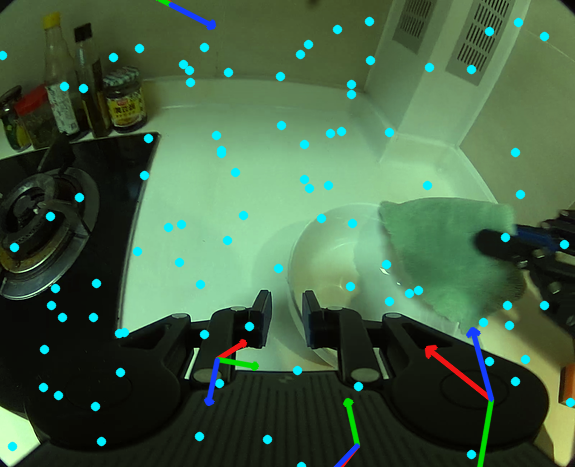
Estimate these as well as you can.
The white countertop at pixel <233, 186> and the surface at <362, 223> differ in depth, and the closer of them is the surface at <362, 223>.
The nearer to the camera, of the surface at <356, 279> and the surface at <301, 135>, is the surface at <356, 279>.
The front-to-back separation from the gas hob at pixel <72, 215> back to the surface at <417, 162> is 21.6 cm.
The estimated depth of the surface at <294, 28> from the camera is 35.5 cm.
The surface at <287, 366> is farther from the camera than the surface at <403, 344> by 15.5 cm.
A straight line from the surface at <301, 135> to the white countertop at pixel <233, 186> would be 16.5 cm long.
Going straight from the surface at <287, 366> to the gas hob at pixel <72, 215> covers 27.5 cm.
